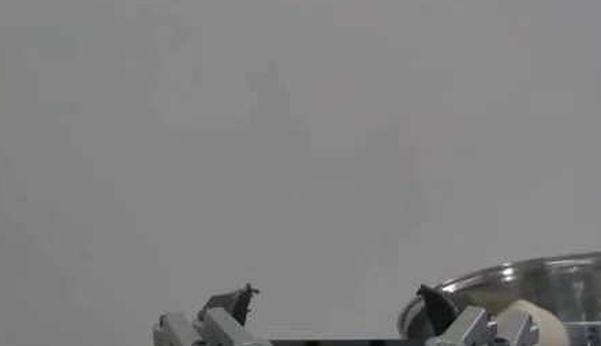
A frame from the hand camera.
Report the depth value at the spot at <135, 224>. Report lengths in centimeters.
65.9 cm.
Am I right that the spot at <572, 320> is closer to the camera than the spot at <38, 55>, or not?
Yep.
What distance is there between the spot at <268, 307> and the spot at <135, 224> (centimeters)?
22.9 cm.
The spot at <497, 259> is less than 30 cm from camera, true?
Nope.
Along the viewing direction, how far away is the spot at <268, 307> (centimeters)?
67.1 cm.
The spot at <430, 259> — depth (centimeters)?
66.9 cm.
How far away does the spot at <280, 323> sit from the point where this was shot (centimeters)?
67.2 cm.
